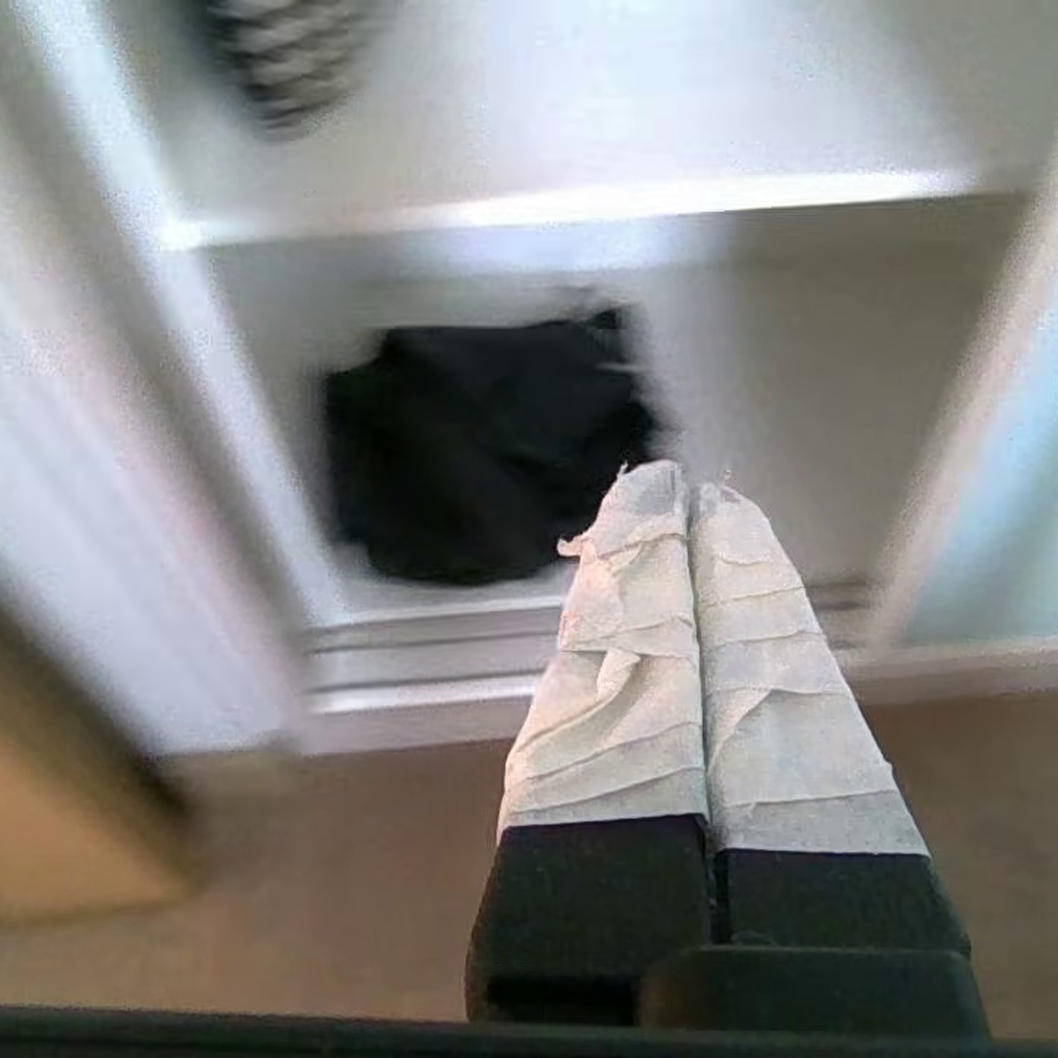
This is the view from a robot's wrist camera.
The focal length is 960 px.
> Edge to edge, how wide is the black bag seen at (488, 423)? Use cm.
33.1cm
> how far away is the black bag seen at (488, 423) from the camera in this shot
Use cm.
88.6cm
